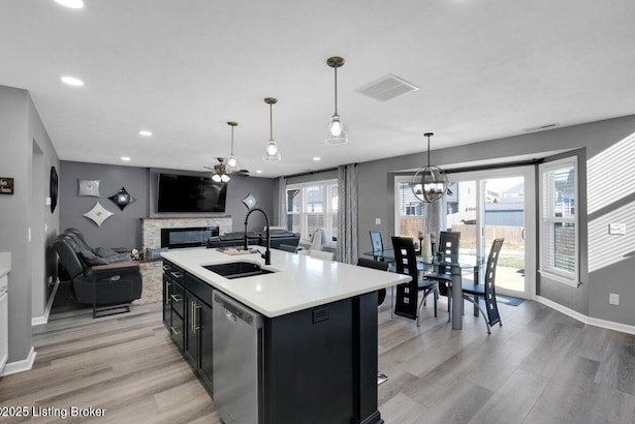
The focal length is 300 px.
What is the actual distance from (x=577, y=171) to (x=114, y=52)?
5271mm

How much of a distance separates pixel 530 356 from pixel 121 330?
4.39 m

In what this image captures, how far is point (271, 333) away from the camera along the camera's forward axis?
5.04ft

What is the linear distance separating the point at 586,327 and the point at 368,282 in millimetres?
3424

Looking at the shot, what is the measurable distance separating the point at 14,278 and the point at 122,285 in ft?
5.03

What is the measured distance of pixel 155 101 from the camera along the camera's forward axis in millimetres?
3037

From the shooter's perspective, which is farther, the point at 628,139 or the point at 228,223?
the point at 228,223

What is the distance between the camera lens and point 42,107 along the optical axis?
3.18 m

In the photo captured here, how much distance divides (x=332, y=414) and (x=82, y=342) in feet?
9.64

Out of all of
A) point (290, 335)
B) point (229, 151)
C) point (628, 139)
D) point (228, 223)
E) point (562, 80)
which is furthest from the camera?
point (228, 223)

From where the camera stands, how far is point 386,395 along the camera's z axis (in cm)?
229

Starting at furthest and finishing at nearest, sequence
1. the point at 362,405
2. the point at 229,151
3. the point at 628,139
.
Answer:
1. the point at 229,151
2. the point at 628,139
3. the point at 362,405

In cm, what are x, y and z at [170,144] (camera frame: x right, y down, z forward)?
(-246, -114, 505)

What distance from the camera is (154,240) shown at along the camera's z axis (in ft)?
25.1

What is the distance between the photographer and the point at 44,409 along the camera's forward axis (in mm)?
2154

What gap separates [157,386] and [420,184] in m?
4.20

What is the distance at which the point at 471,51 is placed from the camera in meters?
2.07

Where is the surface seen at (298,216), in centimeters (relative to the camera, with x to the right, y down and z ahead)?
(-56, 15, 919)

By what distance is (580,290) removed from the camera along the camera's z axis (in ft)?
12.8

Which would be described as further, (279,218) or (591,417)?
(279,218)

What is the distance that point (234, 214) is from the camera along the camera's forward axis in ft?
30.4

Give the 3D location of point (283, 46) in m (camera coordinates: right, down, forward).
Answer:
(-0.23, -1.11, 2.01)
